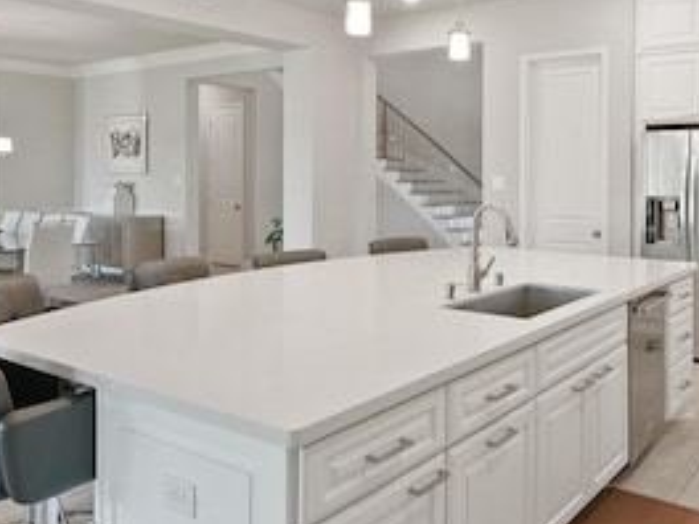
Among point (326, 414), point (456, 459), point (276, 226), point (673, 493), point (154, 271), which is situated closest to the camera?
point (326, 414)

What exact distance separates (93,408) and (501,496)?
1137 mm

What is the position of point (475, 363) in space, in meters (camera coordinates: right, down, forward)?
(0.35, 0.27, 1.85)

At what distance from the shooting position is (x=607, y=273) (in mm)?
3198

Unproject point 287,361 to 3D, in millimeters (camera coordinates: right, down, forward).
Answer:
(-139, 242, 1860)

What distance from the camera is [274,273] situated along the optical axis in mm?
3452

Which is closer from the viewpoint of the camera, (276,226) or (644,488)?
(644,488)

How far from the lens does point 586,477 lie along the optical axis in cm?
258

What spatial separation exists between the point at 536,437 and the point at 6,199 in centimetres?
944

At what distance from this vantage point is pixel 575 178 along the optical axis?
5.41 metres

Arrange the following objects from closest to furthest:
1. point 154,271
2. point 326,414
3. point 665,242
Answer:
1. point 326,414
2. point 154,271
3. point 665,242

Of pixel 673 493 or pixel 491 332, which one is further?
pixel 673 493

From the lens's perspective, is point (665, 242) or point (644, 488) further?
point (665, 242)

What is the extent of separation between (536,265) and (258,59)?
5.58 metres

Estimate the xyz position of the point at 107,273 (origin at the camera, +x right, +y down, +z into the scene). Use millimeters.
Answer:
(-2924, 74, 9429)

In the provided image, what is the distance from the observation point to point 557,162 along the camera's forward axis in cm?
552

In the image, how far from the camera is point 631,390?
9.43ft

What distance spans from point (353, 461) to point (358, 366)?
0.28 metres

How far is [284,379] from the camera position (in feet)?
5.57

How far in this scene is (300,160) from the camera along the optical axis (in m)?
6.64

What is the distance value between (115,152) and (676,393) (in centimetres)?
835

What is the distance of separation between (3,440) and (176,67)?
7834 millimetres

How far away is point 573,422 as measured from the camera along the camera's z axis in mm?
2440
